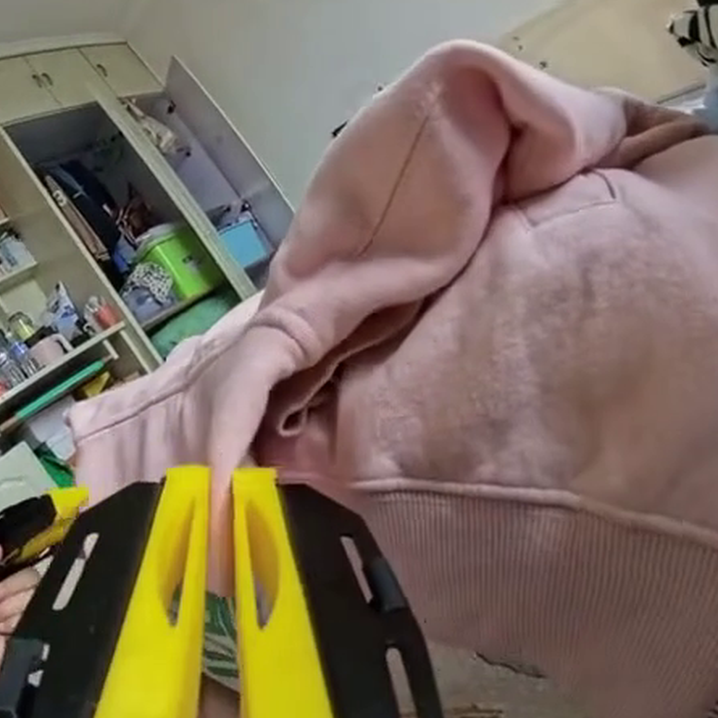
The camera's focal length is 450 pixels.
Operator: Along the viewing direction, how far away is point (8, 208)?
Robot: 237 centimetres
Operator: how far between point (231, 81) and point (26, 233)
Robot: 178 centimetres
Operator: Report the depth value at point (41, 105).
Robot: 231 centimetres
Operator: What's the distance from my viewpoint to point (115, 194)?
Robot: 288 centimetres
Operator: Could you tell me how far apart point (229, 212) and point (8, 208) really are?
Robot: 164 centimetres
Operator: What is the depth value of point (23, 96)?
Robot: 224 centimetres
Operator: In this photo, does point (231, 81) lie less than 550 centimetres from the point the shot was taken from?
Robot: Yes
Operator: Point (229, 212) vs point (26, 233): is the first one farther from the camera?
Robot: Yes
